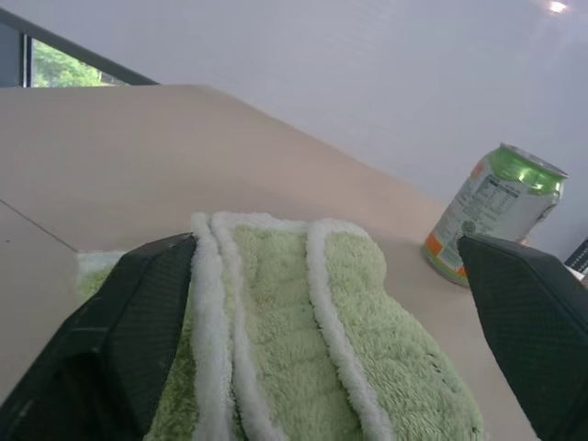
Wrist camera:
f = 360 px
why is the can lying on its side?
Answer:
it isn't lying down, it's standing upright on the surface and just looks tilted because of the camera angle.
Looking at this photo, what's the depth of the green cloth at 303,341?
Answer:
It's roughly 0.111 m from the lens.
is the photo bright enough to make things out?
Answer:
yeah, it's lit well enough to see things clearly, though the image is a bit soft and the gripper fingers look quite dark.
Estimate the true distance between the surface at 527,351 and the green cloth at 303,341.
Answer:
approx 0.060 m
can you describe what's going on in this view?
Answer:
a fuzzy light green cloth with white edging is bunched up between two dark gripper fingers over a beige surface. a drink can stands off to the right, partly hidden by a finger. behind it all is a plain pale wall or panel, with a bit of greenery showing through a gap in the upper left.
